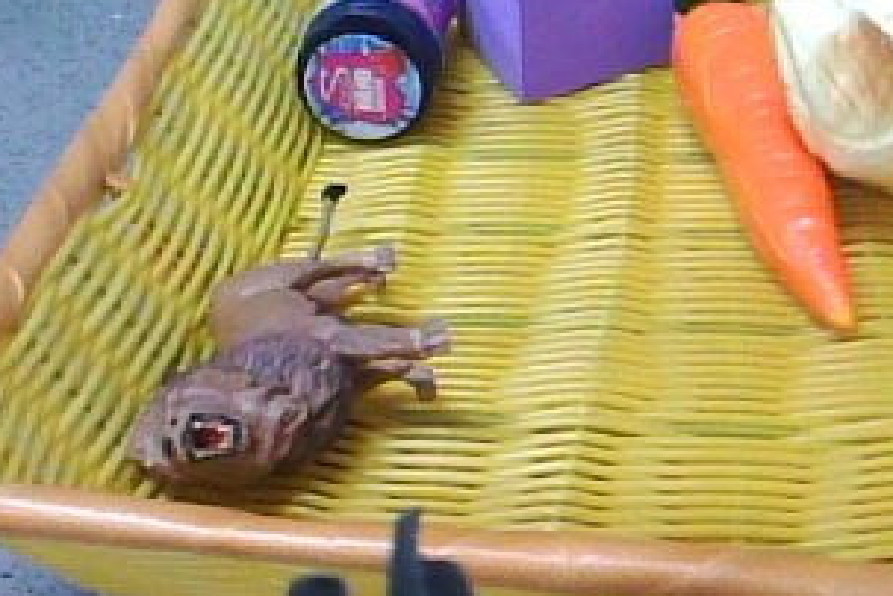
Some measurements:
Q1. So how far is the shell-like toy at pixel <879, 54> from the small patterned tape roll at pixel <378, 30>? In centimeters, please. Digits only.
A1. 15.3

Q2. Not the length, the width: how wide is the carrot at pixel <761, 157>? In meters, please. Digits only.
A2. 0.027

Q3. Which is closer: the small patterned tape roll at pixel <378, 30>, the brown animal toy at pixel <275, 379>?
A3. brown animal toy

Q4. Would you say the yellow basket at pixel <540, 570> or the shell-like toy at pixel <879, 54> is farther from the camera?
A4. shell-like toy

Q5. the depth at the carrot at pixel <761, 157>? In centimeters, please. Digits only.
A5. 43.5

